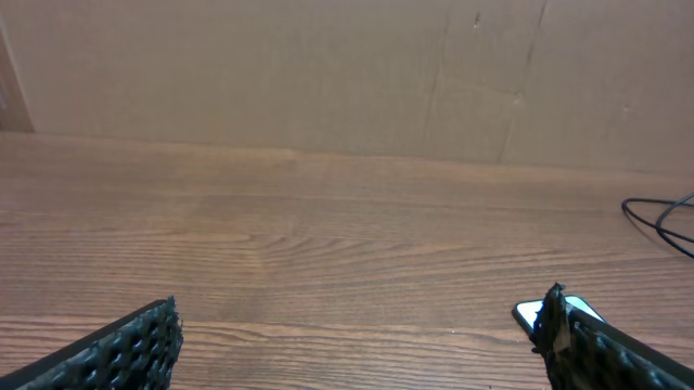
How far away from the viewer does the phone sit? 32.0 centimetres.
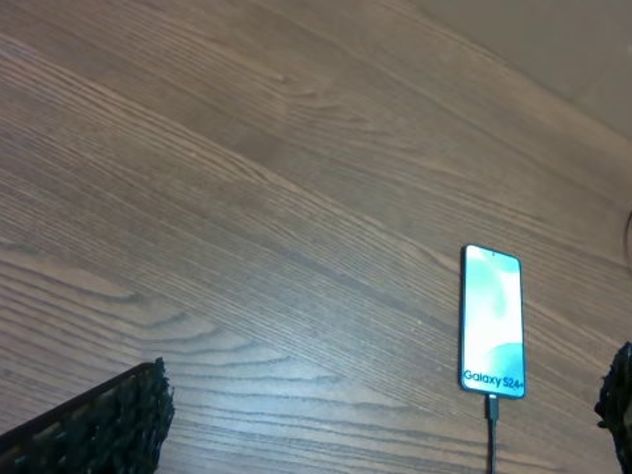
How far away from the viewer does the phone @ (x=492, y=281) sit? 47.3 centimetres.
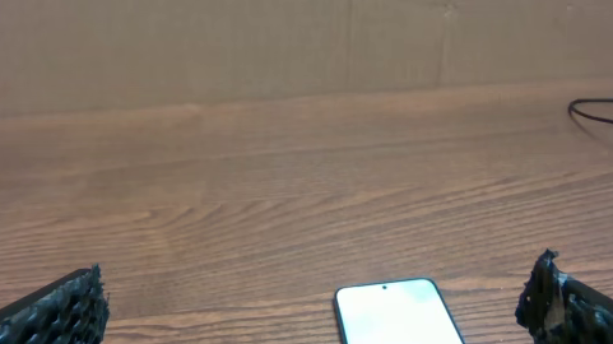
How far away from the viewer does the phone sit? 26.4 centimetres.
